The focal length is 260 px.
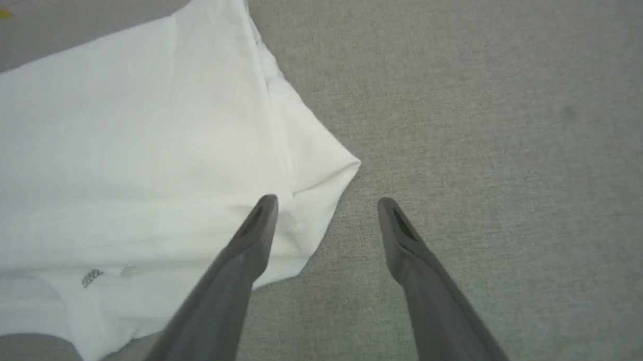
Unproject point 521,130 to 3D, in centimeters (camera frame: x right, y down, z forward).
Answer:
(11.9, -3.0, 15.2)

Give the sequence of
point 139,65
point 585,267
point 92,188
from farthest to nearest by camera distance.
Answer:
point 139,65, point 92,188, point 585,267

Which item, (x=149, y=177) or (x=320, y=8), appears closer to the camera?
(x=149, y=177)

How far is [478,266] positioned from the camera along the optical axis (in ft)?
0.45

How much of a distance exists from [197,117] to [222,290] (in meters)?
0.13

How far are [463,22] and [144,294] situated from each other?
27.5 cm

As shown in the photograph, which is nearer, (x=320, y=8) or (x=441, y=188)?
(x=441, y=188)

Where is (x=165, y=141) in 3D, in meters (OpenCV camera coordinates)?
(-0.100, -0.025, 0.161)

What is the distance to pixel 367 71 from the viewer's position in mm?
178

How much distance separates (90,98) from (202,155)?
109 millimetres

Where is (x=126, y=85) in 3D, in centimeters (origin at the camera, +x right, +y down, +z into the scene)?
(-14.2, -6.9, 18.0)

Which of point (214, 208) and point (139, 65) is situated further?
point (139, 65)

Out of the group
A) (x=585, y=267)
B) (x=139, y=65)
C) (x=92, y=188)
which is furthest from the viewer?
(x=139, y=65)

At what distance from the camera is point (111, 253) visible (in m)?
0.15

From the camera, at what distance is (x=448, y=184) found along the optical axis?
15.0cm

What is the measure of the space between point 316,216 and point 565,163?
145 mm

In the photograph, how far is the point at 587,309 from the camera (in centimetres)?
12.3

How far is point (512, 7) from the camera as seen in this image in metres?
0.18

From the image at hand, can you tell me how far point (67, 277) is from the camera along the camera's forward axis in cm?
15.2

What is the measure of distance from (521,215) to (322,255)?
0.11 metres

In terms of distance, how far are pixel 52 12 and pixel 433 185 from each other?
403 millimetres

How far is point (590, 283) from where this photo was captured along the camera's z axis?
0.415ft

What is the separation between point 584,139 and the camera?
0.14m
